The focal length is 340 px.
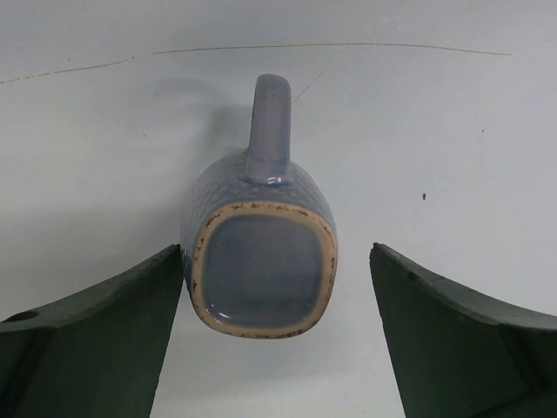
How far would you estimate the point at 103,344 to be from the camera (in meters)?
0.082

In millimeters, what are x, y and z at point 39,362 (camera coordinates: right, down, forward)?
(-44, 27, 61)

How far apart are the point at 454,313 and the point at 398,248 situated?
125 millimetres

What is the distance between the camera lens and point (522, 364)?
0.056m

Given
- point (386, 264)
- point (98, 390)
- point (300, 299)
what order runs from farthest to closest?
point (386, 264) > point (300, 299) > point (98, 390)

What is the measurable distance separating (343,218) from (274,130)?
9.4 centimetres

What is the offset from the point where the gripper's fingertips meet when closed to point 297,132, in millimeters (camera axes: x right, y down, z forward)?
(10, -59, 30)

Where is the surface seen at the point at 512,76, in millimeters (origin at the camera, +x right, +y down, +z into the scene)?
(128, -75, 186)

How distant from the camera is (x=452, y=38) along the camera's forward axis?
179mm

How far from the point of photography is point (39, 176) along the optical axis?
0.554 feet

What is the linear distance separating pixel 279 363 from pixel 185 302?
0.068 meters

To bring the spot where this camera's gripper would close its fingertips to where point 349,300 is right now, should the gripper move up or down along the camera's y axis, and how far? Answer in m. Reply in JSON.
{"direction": "down", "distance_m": 0.035}

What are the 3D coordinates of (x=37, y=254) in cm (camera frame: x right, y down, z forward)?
(-12.8, 2.3, 17.6)

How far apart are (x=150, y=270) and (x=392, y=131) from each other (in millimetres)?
141

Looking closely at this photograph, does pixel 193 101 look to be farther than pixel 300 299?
Yes

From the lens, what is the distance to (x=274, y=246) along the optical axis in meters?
0.097

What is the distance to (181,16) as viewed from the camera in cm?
16.2

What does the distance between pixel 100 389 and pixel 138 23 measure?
15.6 cm

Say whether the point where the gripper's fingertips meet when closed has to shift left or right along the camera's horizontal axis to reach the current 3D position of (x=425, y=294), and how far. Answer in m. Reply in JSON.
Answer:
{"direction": "right", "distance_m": 0.041}

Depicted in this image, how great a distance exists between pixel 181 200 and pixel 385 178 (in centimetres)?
11.2

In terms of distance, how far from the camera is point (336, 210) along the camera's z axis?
0.190 metres

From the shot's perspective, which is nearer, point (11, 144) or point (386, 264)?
point (386, 264)

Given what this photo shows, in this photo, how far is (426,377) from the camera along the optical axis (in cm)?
9.4

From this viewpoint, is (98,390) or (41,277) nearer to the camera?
(98,390)

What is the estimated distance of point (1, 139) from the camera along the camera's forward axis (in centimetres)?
16.4

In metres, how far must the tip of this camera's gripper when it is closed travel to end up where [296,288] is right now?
0.050

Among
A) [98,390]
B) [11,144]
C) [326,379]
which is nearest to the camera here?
[98,390]
